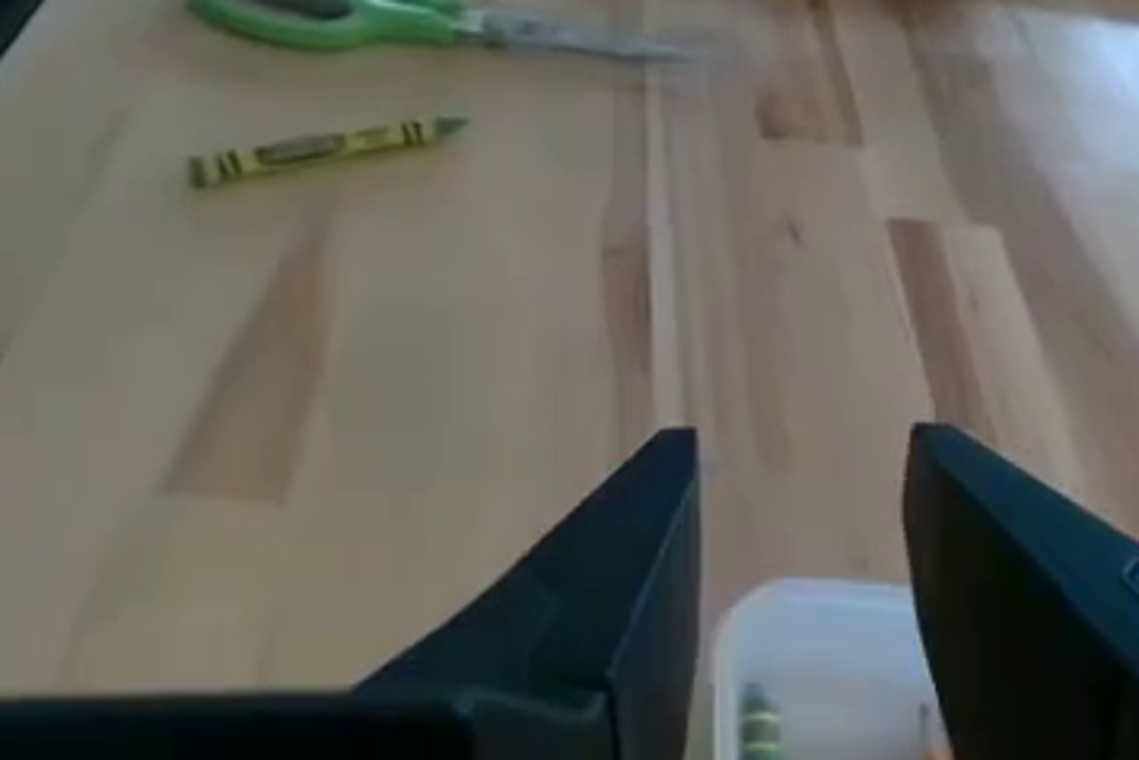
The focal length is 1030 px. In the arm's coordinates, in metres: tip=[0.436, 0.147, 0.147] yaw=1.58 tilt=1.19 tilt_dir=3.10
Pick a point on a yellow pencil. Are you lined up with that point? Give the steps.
Yellow pencil: at (326, 147)
Where the gripper would land if it went straight down: below the picture
Gap right in the picture ≈ -0.120 m
Gap up in the picture ≈ 0.216 m
Picture right, in the arm's axes = (cos(yaw), sin(yaw)) = (cos(1.58), sin(1.58)) = (-0.009, 1.000)
Picture up, in the arm's axes = (-sin(yaw), cos(yaw)) = (-1.000, -0.009)
Move = gap right × picture right + gap up × picture up = -0.120 × (-0.009, 1.000) + 0.216 × (-1.000, -0.009) = (-0.215, -0.122) m
New position = tip + move = (0.436, 0.147) + (-0.215, -0.122) = (0.221, 0.025) m
Length of the move = √((-0.215)² + (-0.122)²) = 0.247 m
Lined up (within 0.02 m)? 0.247 ≥ 0.02, so no
